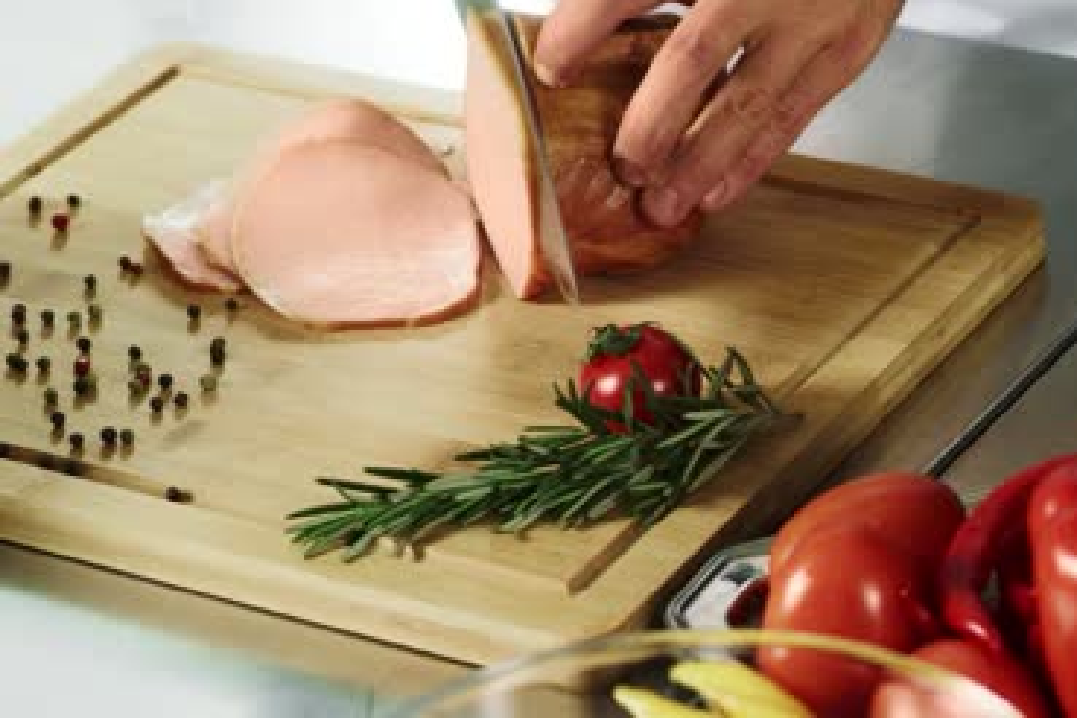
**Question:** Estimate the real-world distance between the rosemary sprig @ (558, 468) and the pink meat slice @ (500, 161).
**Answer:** approx. 0.2 meters

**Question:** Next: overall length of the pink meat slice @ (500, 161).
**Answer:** approx. 0.1 meters

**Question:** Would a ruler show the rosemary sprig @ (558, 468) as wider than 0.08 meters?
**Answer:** nope

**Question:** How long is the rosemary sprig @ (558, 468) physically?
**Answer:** approx. 0.2 meters

